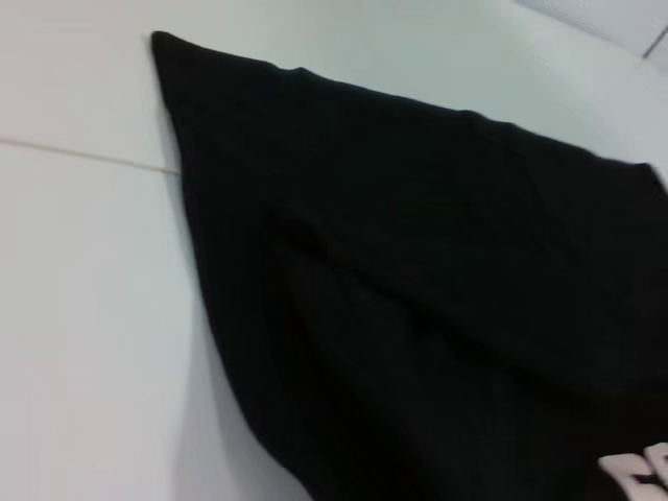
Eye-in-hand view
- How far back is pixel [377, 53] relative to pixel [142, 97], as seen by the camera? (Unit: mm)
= 216
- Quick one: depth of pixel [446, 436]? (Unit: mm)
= 275
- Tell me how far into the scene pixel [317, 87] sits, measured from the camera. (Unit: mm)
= 477
